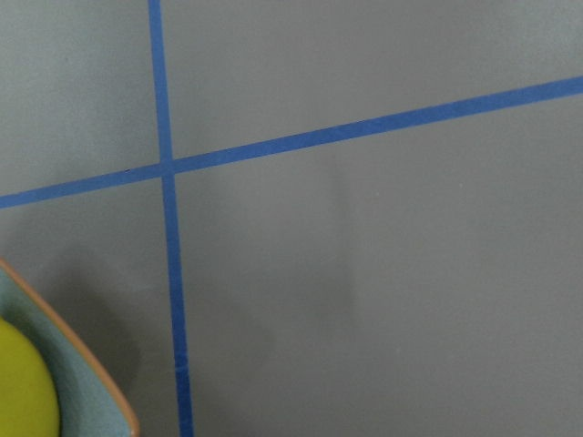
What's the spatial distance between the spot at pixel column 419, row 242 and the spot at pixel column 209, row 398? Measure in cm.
16.5 cm
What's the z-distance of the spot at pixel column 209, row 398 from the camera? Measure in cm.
27.1 cm
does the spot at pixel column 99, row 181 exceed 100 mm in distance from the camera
Yes
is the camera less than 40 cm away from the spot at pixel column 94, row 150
Yes
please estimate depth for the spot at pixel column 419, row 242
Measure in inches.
10.0 in
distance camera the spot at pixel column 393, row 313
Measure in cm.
25.3 cm
